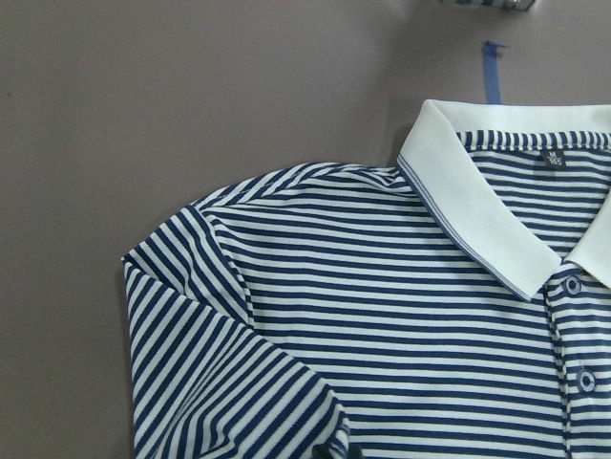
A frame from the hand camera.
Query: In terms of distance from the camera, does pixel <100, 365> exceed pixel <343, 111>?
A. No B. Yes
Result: A.
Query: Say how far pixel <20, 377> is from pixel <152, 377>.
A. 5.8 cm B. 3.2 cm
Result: A.
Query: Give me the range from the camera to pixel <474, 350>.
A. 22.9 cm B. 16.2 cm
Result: A.
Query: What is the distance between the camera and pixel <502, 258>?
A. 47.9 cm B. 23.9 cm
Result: B.
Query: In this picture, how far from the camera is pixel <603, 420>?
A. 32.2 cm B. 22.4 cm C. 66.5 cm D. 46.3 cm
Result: B.
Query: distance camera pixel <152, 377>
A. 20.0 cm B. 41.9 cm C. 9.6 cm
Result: A.
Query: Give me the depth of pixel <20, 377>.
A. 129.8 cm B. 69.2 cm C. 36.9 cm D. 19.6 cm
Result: D.
